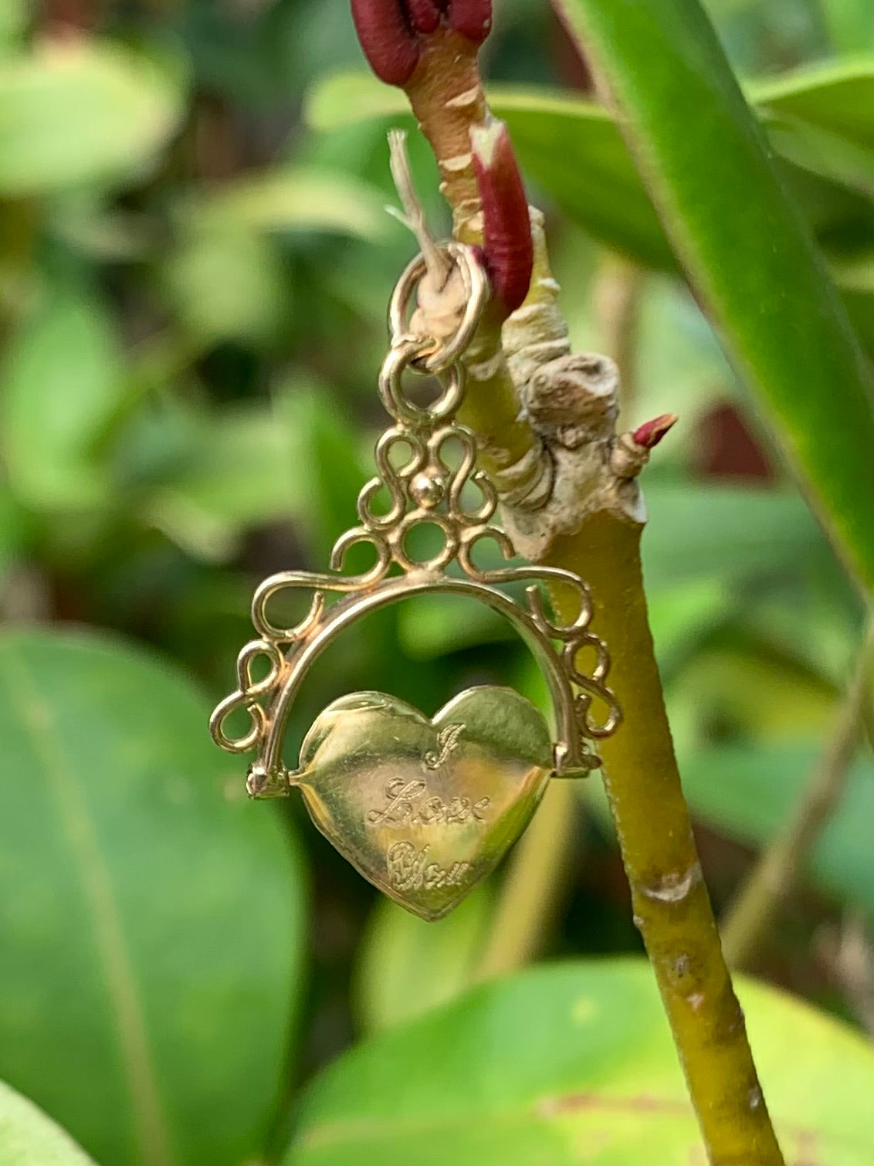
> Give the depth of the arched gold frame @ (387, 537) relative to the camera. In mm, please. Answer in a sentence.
It's about 86 mm away.
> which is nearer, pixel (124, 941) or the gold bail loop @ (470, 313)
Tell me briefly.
Looks like the gold bail loop @ (470, 313).
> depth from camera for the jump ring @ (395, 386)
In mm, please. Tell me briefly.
85 mm, roughly.
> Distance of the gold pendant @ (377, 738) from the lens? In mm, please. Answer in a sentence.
That's 89 mm.
